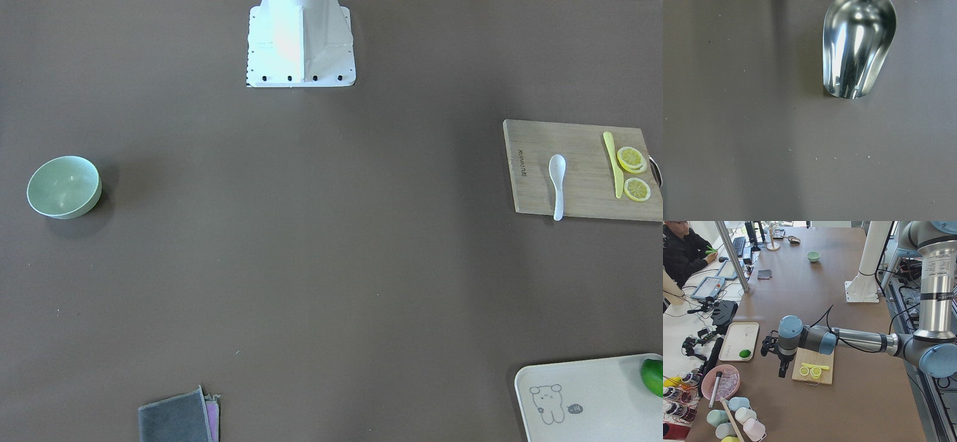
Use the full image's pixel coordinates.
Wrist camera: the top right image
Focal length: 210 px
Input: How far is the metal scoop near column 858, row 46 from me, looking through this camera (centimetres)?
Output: 30.0 centimetres
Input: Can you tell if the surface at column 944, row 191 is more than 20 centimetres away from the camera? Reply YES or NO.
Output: YES
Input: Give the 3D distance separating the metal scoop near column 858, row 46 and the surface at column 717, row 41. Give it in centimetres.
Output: 21.3 centimetres
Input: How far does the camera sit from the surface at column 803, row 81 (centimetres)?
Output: 32.5 centimetres
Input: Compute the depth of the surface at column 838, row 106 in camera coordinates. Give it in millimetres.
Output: 324 millimetres
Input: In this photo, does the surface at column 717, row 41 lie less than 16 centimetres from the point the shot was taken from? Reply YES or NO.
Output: NO
